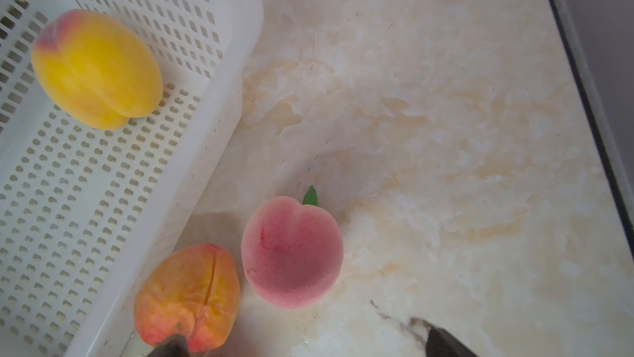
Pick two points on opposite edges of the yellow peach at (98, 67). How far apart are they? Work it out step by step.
Physical span ≈ 7.8 cm
Edges: (64, 110), (130, 30)
Span in pixels = √((130 - 64)² + (110 - 30)²) = 104 px
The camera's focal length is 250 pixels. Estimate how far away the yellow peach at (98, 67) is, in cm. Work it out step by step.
Depth = focal length · physical span / span in pixels = 250 · 7.8 / 104 = 18.8 cm
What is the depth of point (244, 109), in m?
0.25
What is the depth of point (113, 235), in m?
0.23
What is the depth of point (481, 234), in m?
0.23
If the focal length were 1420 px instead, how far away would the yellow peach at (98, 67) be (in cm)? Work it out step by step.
Depth = focal length · physical span / span in pixels = 1420 · 7.8 / 104 = 106.5 cm
